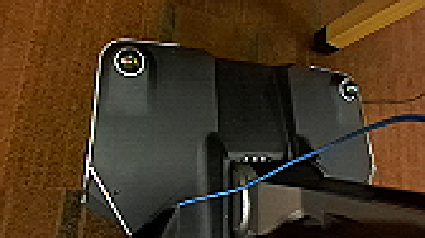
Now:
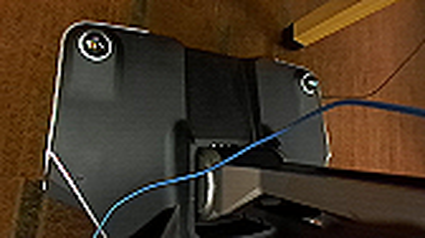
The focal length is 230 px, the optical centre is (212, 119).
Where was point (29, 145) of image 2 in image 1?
[69, 158]
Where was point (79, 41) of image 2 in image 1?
[114, 58]
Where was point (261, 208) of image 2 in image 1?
[304, 232]
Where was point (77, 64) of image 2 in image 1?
[113, 80]
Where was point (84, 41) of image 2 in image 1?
[119, 58]
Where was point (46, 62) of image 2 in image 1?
[85, 78]
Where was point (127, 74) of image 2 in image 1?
[160, 89]
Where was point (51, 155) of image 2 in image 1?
[90, 170]
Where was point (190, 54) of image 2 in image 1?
[220, 65]
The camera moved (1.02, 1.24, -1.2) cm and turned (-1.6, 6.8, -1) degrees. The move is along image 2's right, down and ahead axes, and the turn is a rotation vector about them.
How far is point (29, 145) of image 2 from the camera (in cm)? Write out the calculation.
In image 1: (69, 158)
Lens distortion: small
Corrected for the turn = (69, 158) rotated by (1.6, -6.8, 1) degrees = (28, 152)
Shift in y = 152 - 145 = 7 px, too small to triangulate
Estimated depth ~ 58.3 cm
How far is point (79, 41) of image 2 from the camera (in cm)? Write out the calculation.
In image 1: (114, 58)
Lens distortion: small
Corrected for the turn = (114, 58) rotated by (1.6, -6.8, 1) degrees = (80, 45)
Shift in y = 45 - 41 = 4 px, too small to triangulate
Estimated depth ~ 40.2 cm
